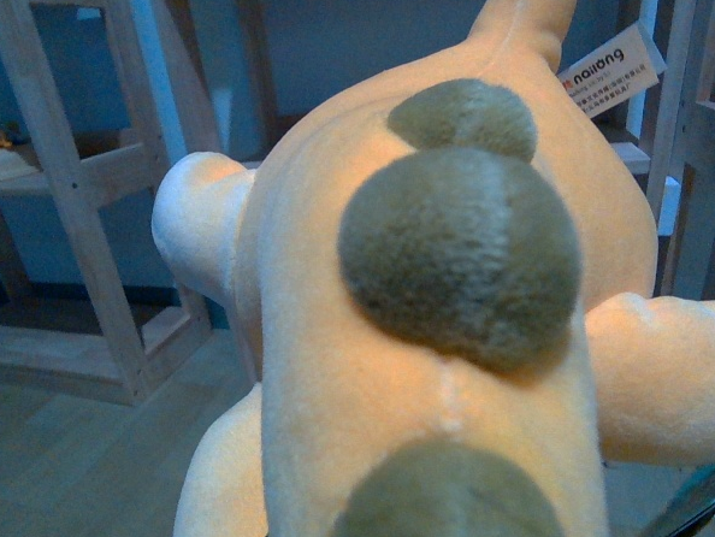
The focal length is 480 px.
Compare the surface at (516, 320) with the surface at (705, 450): which one is closer to the camera?
Answer:
the surface at (516, 320)
Depth reading at the surface at (541, 342)?
Answer:
6.6 cm
i need the depth for the surface at (133, 371)
Answer:
102.6 cm
For this image, is the surface at (693, 447) less than 8 cm away from the camera? Reply YES or NO.
Answer:
NO
So how far away from us is the surface at (129, 57) in this picture?
Answer:
93.9 cm
Estimate the distance from the camera to the surface at (609, 322).
Answer:
11.3 cm
